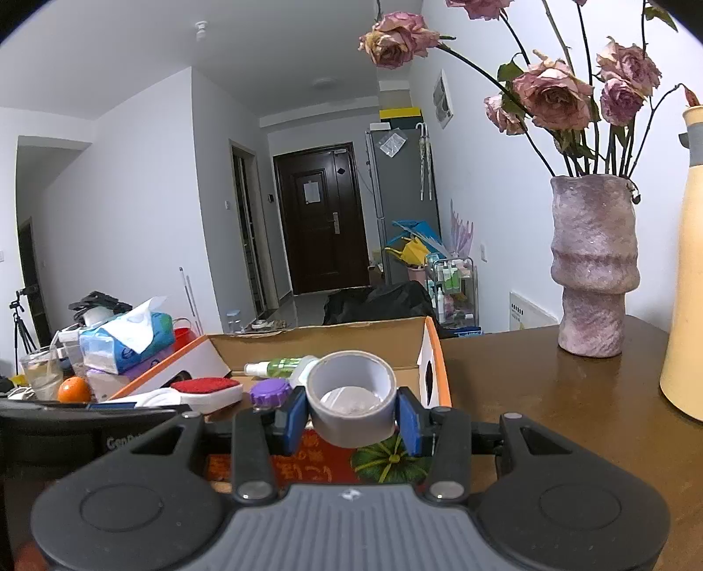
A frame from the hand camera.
Prompt: The spot at (222, 476) or the box at (435, 352), farther from camera?
Response: box at (435, 352)

Prompt: What is the Euclidean distance between the grey tape roll at (350, 398) and the box at (435, 352)? I need it in m. A rough figure will do. Number only.
Response: 0.2

Prompt: Is the distance from the camera to the grey tape roll at (350, 398) greater than the distance to the spot at (259, 273)? Yes or no?
Response: no

